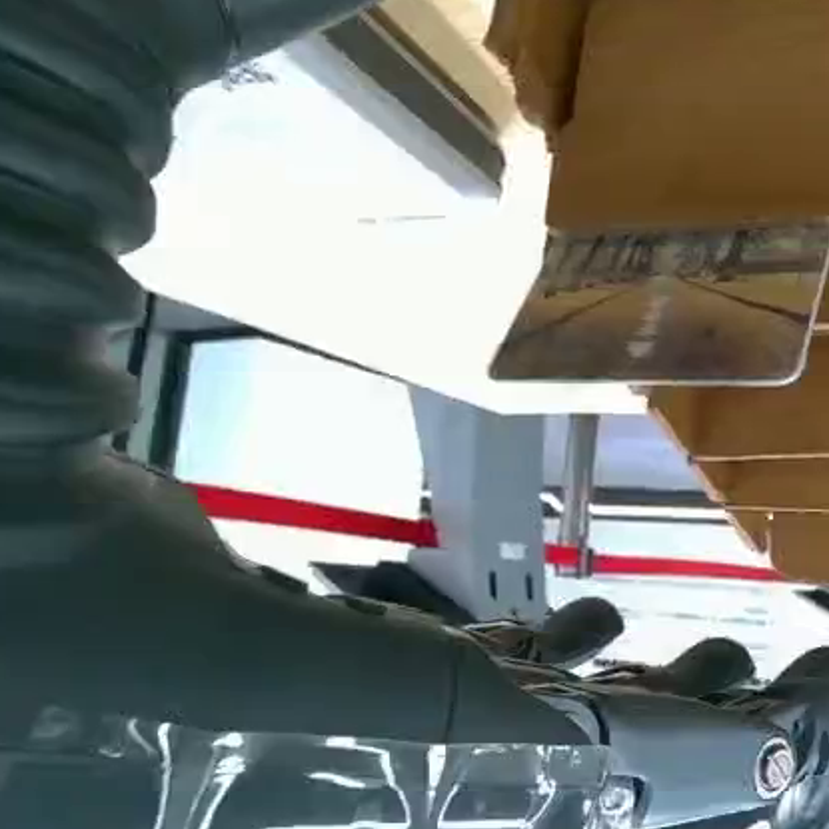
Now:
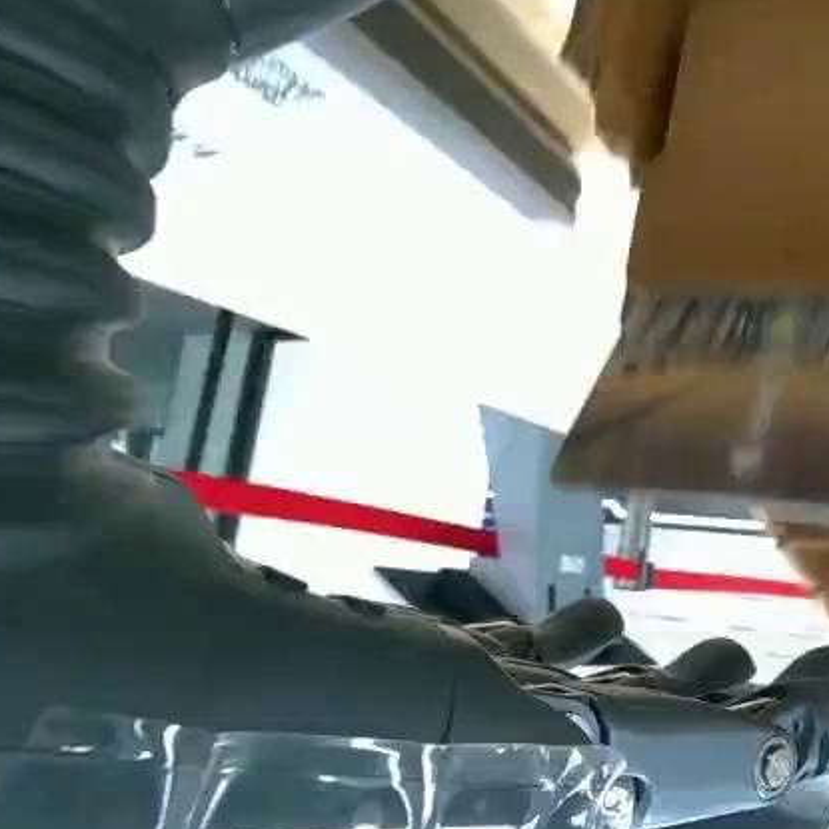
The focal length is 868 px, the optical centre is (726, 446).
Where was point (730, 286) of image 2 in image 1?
[626, 222]
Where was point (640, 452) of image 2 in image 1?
[558, 350]
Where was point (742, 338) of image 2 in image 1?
[637, 264]
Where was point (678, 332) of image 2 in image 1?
[587, 262]
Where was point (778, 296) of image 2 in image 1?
[664, 230]
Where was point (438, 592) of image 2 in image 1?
[376, 584]
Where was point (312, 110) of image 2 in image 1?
[267, 102]
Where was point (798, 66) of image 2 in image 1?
[676, 50]
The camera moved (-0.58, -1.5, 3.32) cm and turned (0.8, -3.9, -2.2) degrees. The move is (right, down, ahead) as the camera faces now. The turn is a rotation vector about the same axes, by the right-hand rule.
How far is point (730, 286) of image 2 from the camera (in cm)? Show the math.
Same point in image 1: (626, 222)
Lens distortion: small
Corrected for the turn = (626, 222) rotated by (-0.8, 3.9, 2.2) degrees = (694, 233)
Shift in y = 233 - 286 = -53 px
Pixels from centre = 233 - 446 = -213 px
Depth = (focal length · move down - pixels from centre · move ahead) / shift = (868 · (-1.5) - (-213) · 3.32) / (-53) = (-1302 - (-707.16)) / (-53) = -594.84 / (-53) = 11.2 cm
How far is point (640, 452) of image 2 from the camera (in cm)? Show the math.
Same point in image 1: (558, 350)
Lens distortion: small
Corrected for the turn = (558, 350) rotated by (-0.8, 3.9, 2.2) degrees = (622, 358)
Shift in y = 358 - 452 = -94 px
Pixels from centre = 358 - 446 = -88 px
Depth = (focal length · move down - pixels from centre · move ahead) / shift = (868 · (-1.5) - (-88) · 3.32) / (-94) = (-1302 - (-292.16)) / (-94) = -1009.84 / (-94) = 10.7 cm
